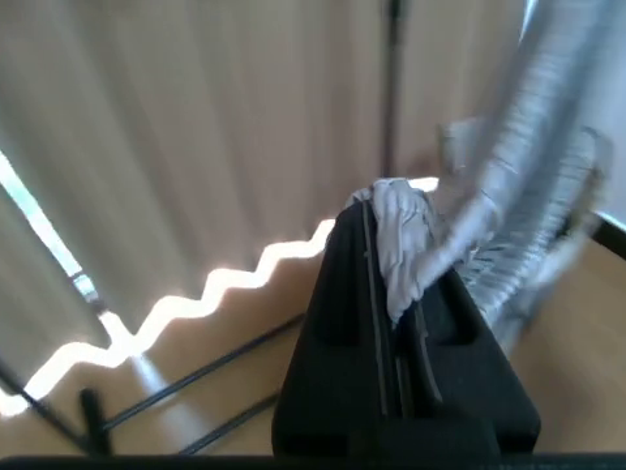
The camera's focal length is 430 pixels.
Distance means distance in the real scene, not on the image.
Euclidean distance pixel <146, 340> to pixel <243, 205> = 45 cm.
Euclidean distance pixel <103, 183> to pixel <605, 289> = 134 cm.
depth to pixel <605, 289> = 118 cm.
